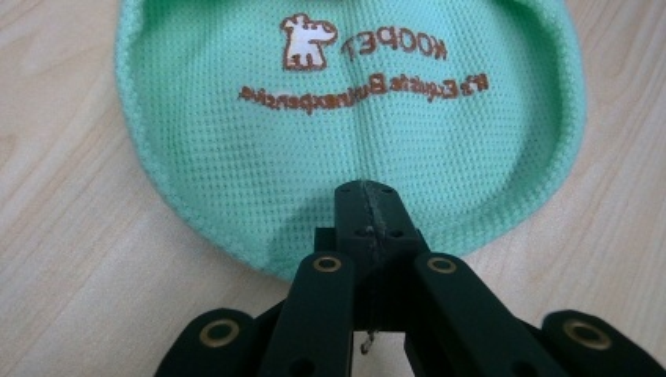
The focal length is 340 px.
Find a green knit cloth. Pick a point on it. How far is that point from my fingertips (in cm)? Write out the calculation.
Where the fingertips would meet: at (362, 211), depth ≈ 11.4 cm
Green knit cloth: at (292, 98), depth ≈ 10.1 cm
Forward = object depth − fingertip depth = 10.1 − 11.4 = -1.3 cm
Right of the fingertips ≈ -2.1 cm
Down from the fingertips ≈ -3.4 cm
Straight-line distance = √(forward² + right² + down²) = √((-1.3)² + (-2.1)² + (-3.4)²) = 4.2 cm
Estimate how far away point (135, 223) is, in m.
0.106
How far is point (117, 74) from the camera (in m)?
0.095
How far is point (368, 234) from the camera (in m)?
0.077
